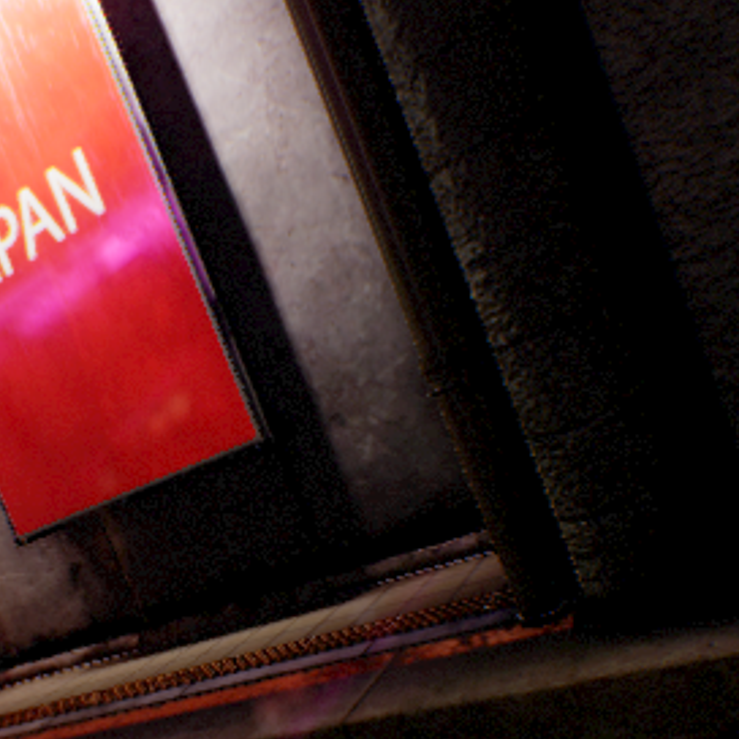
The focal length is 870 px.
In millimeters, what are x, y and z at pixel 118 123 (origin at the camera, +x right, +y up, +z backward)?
(-1793, 1671, -6290)

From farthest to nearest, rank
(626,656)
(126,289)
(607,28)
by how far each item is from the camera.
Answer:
(126,289) > (626,656) > (607,28)

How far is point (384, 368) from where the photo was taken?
6.54 meters

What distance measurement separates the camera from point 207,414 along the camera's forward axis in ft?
20.6

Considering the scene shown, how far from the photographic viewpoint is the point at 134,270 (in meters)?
6.37

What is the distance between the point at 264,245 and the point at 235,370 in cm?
110

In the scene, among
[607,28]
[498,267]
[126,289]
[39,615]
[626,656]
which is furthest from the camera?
[39,615]

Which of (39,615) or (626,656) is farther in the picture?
(39,615)

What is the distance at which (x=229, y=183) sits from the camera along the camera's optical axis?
22.3ft

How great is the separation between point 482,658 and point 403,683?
0.39 meters

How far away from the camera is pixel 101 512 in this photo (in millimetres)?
7530

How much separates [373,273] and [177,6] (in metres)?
2.42

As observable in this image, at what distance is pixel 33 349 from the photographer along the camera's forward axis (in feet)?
22.2

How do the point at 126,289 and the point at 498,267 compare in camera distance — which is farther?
the point at 126,289

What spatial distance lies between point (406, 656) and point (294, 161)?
12.2 feet

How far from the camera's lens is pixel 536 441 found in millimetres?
3981

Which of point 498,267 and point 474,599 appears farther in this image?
point 474,599

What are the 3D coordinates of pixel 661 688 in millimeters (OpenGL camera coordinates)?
(1090, -1229, -3367)

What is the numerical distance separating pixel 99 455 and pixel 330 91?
354cm

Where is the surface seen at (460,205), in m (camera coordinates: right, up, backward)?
(0.34, 0.64, -3.96)

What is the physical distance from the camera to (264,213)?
6750mm

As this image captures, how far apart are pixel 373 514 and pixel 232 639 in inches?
57.1

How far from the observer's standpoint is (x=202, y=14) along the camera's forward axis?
22.1 ft
